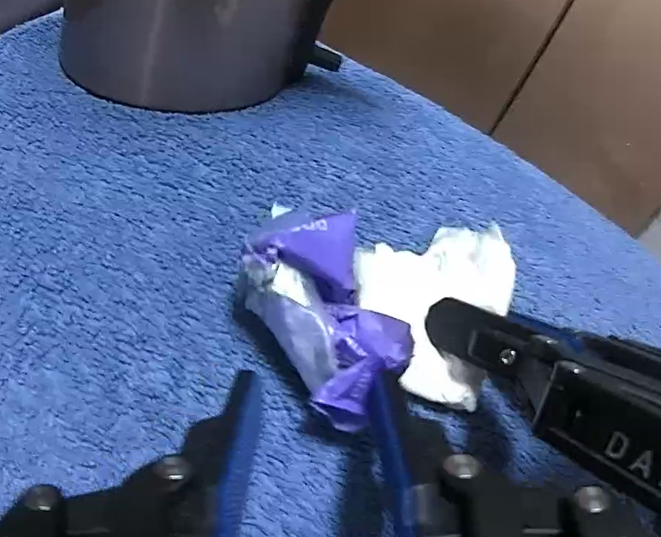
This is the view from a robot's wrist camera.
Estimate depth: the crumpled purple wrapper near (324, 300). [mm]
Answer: 129 millimetres
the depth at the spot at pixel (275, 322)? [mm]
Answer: 129 millimetres
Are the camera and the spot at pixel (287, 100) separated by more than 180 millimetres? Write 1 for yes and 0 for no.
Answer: 1
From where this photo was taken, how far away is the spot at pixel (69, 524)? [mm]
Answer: 63 millimetres
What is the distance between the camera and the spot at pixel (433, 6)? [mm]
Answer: 757 millimetres
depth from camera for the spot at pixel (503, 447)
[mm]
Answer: 145 millimetres
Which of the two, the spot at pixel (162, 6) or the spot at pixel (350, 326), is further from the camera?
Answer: the spot at pixel (162, 6)
